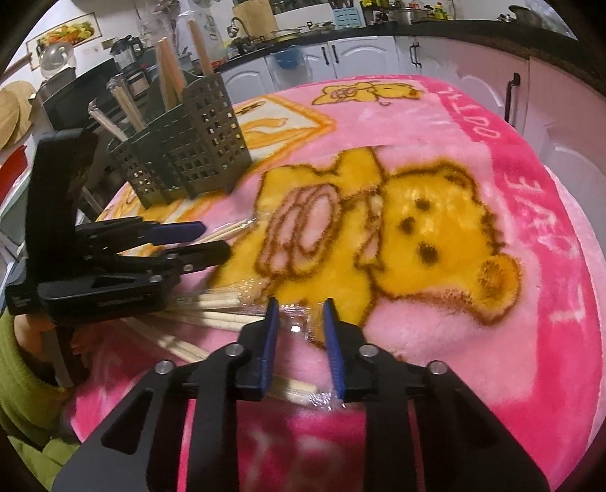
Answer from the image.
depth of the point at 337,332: 9 centimeters
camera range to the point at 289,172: 22 centimeters
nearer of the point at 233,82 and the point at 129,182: the point at 129,182
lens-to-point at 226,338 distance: 13 centimeters
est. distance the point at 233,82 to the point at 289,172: 157 centimeters
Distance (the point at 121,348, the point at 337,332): 18 centimeters
